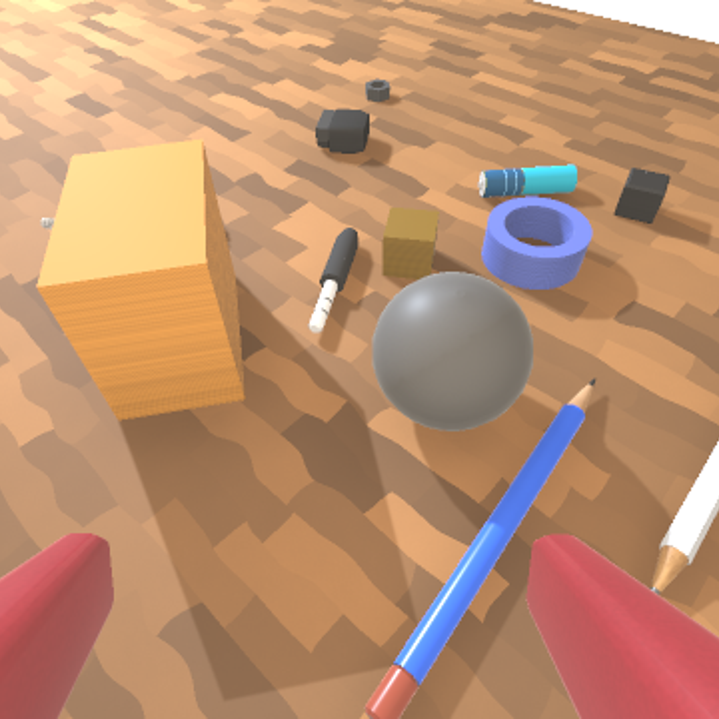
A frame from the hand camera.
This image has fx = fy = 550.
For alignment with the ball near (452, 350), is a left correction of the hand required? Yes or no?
no
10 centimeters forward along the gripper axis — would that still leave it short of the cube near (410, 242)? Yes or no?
yes
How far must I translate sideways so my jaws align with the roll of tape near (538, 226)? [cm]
right 10.8
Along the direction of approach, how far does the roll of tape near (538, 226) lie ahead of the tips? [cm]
19.7
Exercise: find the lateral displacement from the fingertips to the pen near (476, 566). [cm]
right 4.7
